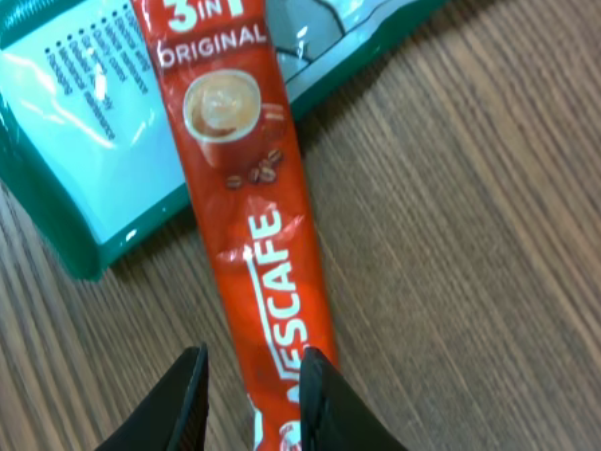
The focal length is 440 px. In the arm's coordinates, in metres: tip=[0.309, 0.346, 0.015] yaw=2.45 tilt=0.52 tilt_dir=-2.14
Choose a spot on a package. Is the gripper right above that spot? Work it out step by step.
Package: at (18, 40)
Spot straight below the gripper: (256, 355)
Error right in the image ≈ -0.067 m
Error up in the image ≈ 0.082 m
Image right, in the arm's axes = (cos(yaw), sin(yaw)) = (cos(2.45), sin(2.45)) = (-0.770, 0.638)
Image up, in the arm's axes = (-sin(yaw), cos(yaw)) = (-0.638, -0.770)
Move = error right × image right + error up × image up = -0.067 × (-0.770, 0.638) + 0.082 × (-0.638, -0.770) = (-0.001, -0.106) m
Target = tip + move = (0.309, 0.346) + (-0.001, -0.106) = (0.308, 0.240) m
Distance to move = √((-0.001)² + (-0.106)²) = 0.106 m
Lined up (within 0.02 m)? 0.106 ≥ 0.02, so no
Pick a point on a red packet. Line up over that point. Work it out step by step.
Red packet: at (196, 3)
Spot straight below the gripper: (256, 355)
Error right in the image ≈ -0.013 m
Error up in the image ≈ 0.080 m
Image right, in the arm's axes = (cos(yaw), sin(yaw)) = (cos(2.45), sin(2.45)) = (-0.770, 0.638)
Image up, in the arm's axes = (-sin(yaw), cos(yaw)) = (-0.638, -0.770)
Move = error right × image right + error up × image up = -0.013 × (-0.770, 0.638) + 0.080 × (-0.638, -0.770) = (-0.041, -0.070) m
Target = tip + move = (0.309, 0.346) + (-0.041, -0.070) = (0.268, 0.276) m
Distance to move = √((-0.041)² + (-0.070)²) = 0.081 m
Lined up to begin with (within 0.02 m)? 0.081 ≥ 0.02, so no
